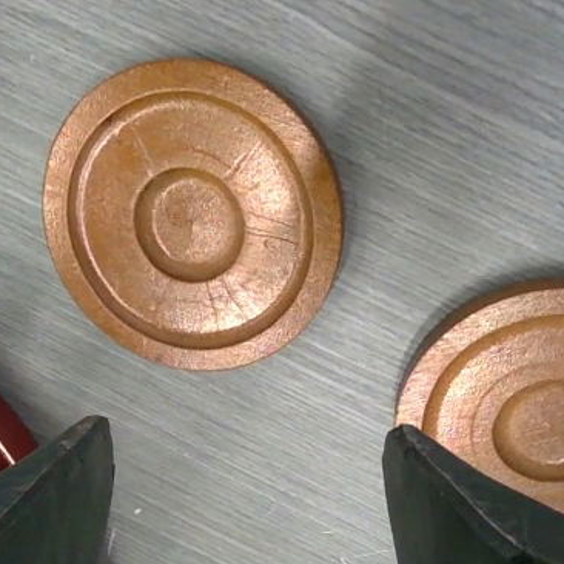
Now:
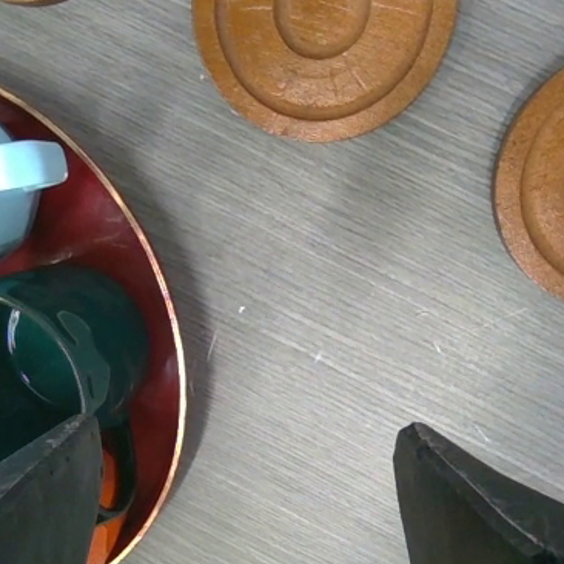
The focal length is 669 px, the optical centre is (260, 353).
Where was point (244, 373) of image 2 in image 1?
out of view
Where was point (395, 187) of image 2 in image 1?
[289, 408]
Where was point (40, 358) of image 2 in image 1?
out of view
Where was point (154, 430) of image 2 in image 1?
out of view
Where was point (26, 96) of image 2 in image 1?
out of view
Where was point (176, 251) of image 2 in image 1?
hidden
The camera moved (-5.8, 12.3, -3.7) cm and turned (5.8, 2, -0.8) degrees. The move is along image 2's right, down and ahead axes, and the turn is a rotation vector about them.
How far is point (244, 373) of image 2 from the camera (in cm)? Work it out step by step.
Same point in image 1: out of view, so can't triangulate
Depth by eye ≈ 33.8 cm
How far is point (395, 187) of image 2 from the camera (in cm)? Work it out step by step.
Same point in image 1: (289, 408)
Lens distortion: small
Without the rotation = (289, 408) rotated by (-5.8, -2, 0.8) degrees = (265, 477)
Shift in y = 477 - 187 = 290 px
Pixels from centre = 477 - 353 = 124 px
Depth = (focal length × move down - pixels from centre × move ahead) / shift = (669 × 12.3 - 124 × (-3.7)) / 290 = (8228.7 - (-458.8)) / 290 = 8687.5 / 290 = 30.0 cm
